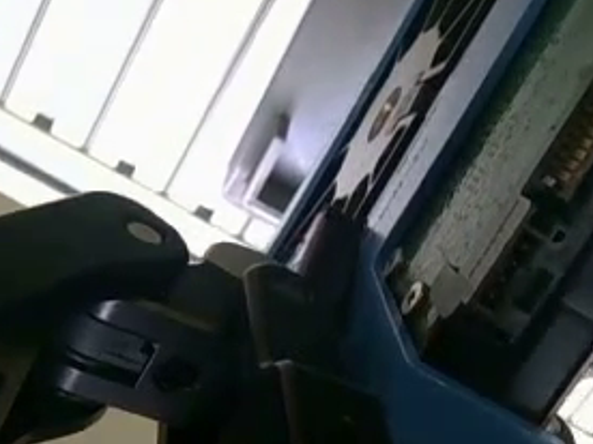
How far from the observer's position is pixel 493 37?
0.144m

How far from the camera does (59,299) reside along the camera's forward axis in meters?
0.097

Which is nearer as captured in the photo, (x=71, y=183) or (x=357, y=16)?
(x=357, y=16)

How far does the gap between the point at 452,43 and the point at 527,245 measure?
0.071 metres

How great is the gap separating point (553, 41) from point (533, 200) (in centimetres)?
2.8

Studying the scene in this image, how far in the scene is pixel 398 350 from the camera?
11.6 cm

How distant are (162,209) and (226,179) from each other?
0.111 ft

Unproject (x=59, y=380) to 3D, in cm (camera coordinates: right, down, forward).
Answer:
(-2.9, 2.0, 10.5)

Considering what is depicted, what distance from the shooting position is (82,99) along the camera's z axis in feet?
1.289

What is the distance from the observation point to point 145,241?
11.3 cm

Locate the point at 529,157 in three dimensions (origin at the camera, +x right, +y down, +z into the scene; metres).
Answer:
(0.033, -0.009, 0.120)

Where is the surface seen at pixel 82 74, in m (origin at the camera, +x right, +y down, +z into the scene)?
(-0.093, -0.064, 0.389)

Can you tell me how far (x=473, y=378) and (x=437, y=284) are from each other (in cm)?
1.6

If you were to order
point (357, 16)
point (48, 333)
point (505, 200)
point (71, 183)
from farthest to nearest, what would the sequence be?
point (71, 183)
point (357, 16)
point (505, 200)
point (48, 333)

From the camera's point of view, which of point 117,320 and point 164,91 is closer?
point 117,320

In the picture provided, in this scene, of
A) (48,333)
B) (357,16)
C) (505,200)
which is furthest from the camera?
(357,16)

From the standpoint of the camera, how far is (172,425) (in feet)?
0.364

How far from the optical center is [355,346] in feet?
0.415

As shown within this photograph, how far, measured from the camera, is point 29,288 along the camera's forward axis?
94 millimetres

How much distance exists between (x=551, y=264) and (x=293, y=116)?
0.270 metres

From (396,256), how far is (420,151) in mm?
22

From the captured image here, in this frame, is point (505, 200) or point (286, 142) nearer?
point (505, 200)

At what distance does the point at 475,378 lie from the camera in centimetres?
11.7
